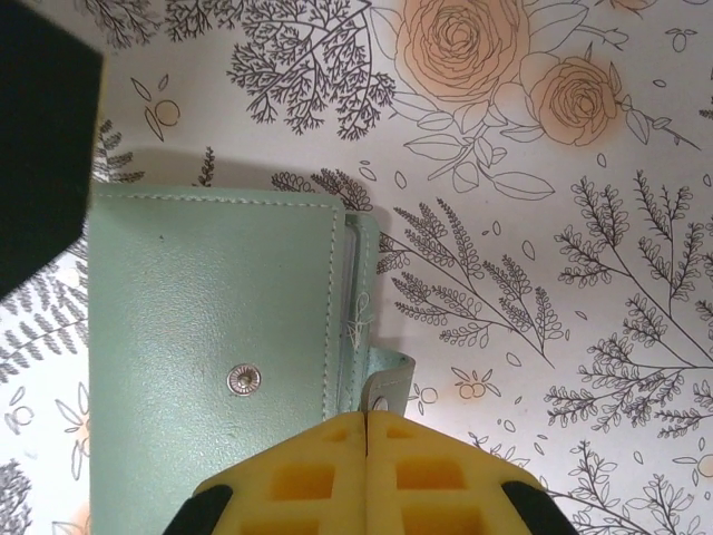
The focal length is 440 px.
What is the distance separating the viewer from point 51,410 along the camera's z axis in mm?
136

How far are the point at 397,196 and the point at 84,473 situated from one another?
0.442ft

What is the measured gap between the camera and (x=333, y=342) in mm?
127

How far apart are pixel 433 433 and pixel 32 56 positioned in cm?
8.8

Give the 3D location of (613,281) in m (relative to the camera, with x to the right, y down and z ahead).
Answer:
(0.085, 0.005, 0.145)

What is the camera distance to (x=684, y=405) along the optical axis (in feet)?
0.500

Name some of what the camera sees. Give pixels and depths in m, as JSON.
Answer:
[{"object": "floral table", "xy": [580, 279], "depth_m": 0.144}, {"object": "flat pale-green stitched card holder", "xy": [212, 323], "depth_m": 0.122}]

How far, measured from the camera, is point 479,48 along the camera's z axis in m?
0.132

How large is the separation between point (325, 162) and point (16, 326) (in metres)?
0.107

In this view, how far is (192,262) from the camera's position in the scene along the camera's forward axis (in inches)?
4.69

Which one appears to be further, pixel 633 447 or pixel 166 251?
pixel 633 447

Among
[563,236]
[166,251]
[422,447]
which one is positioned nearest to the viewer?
[422,447]

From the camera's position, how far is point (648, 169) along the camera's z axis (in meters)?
0.140

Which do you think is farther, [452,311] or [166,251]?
[452,311]

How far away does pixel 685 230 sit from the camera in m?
0.144

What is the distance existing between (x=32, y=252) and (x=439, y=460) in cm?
8.1

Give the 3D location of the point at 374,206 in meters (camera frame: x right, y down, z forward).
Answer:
(0.005, -0.019, 0.135)

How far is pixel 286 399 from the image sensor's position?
126 mm
